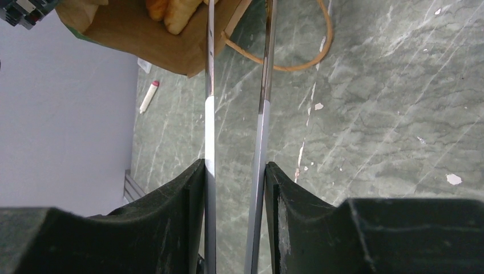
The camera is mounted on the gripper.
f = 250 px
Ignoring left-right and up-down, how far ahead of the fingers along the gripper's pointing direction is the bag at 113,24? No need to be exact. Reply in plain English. Something like 17 centimeters.
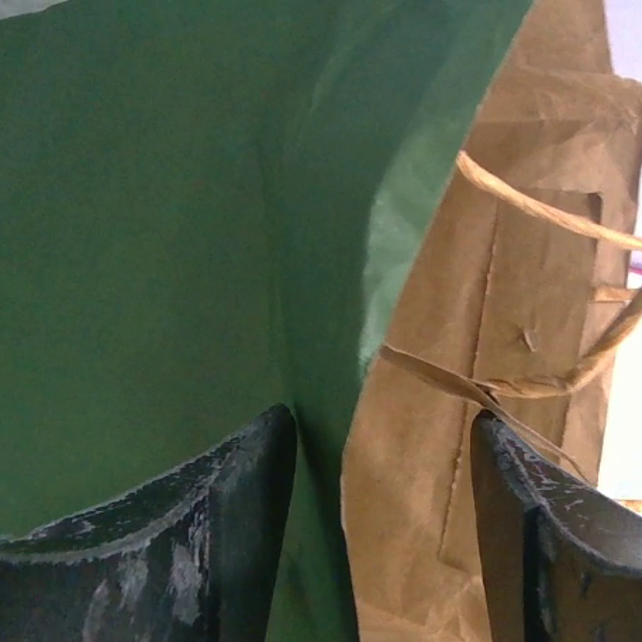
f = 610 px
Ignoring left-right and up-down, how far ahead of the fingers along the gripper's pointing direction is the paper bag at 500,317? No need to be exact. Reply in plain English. Something like 8 centimeters.
